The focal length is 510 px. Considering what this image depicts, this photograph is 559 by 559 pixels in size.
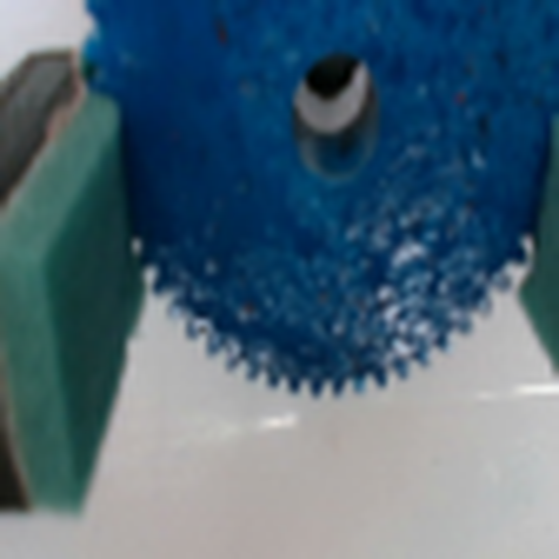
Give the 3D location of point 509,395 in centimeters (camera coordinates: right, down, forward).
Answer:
(17.1, 8.7, 35.6)

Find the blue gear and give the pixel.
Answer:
[316,216]

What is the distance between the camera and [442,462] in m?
0.362

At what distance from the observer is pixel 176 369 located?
1.093 feet

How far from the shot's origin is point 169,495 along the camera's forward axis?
363 mm

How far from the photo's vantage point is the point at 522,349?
0.351 m

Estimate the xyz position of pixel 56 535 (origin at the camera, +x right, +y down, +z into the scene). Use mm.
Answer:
(-185, 210, 368)

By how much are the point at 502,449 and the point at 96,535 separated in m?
0.331

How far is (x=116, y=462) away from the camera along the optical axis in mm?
350

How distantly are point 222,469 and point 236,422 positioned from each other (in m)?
0.043

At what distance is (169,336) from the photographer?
32.7 cm

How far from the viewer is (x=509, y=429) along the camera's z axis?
0.362 m

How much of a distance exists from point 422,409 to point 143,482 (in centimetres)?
21.5

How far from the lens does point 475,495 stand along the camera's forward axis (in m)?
0.374

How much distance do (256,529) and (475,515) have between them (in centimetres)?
18.1
